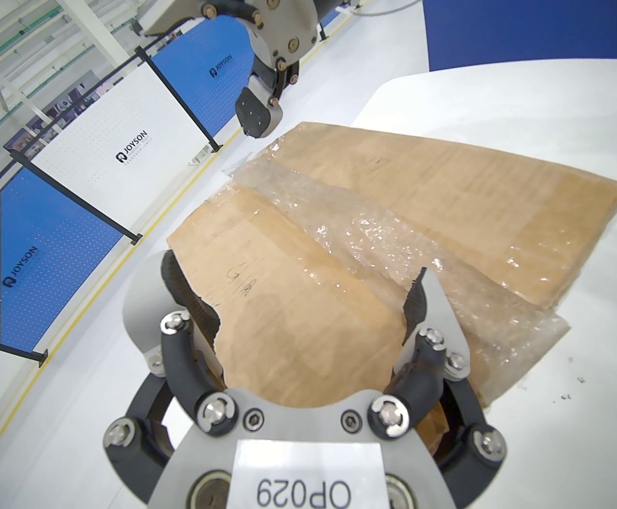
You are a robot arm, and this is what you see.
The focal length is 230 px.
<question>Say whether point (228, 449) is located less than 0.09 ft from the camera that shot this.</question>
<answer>no</answer>
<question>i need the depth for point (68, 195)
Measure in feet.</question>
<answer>6.1 ft</answer>
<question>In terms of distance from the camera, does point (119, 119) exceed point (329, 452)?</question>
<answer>yes</answer>
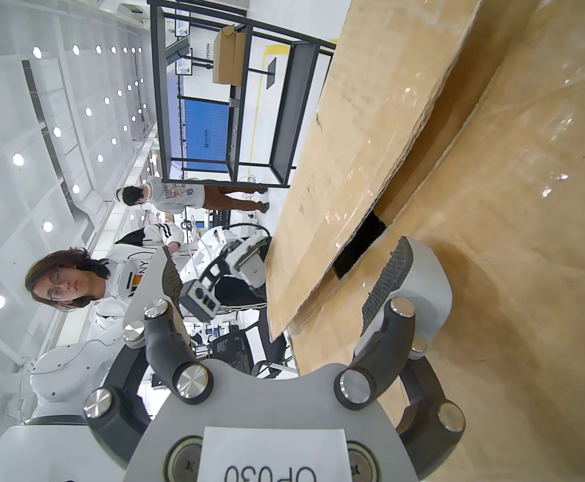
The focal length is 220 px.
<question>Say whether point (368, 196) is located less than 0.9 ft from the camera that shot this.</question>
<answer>yes</answer>
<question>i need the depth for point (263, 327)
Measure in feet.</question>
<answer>4.3 ft</answer>
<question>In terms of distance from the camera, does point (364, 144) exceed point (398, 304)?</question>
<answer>yes</answer>
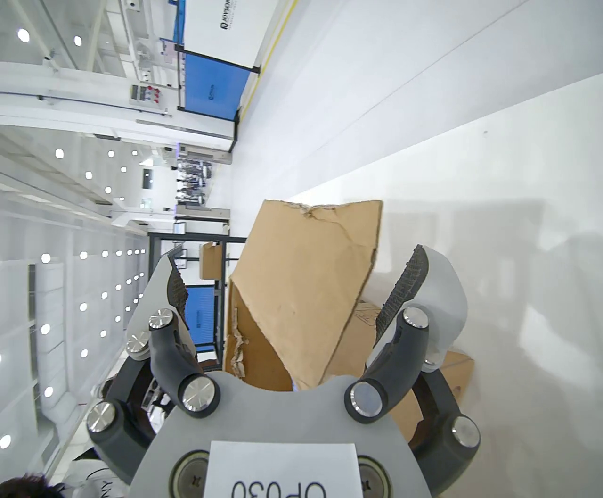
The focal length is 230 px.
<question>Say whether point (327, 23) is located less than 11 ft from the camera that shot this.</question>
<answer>yes</answer>
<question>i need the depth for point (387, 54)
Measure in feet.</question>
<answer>3.4 ft</answer>
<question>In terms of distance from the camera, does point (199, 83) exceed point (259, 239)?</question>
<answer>yes</answer>
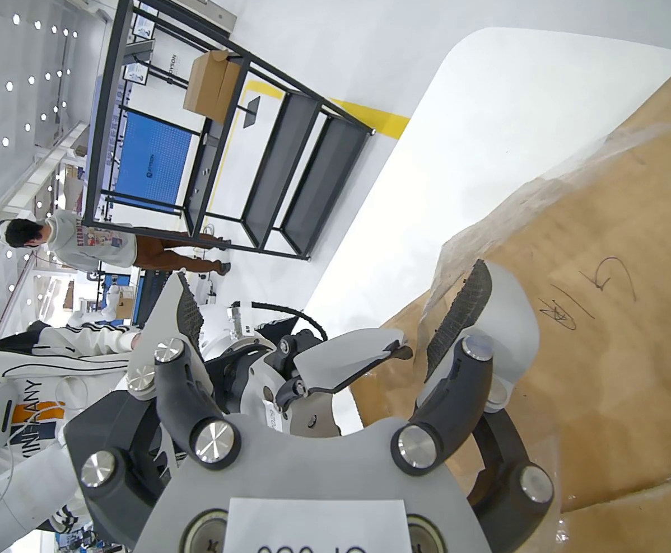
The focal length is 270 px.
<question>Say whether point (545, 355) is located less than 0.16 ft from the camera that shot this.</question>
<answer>no</answer>
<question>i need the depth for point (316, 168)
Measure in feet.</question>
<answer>4.7 ft</answer>
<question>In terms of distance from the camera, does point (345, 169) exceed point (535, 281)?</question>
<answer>yes</answer>
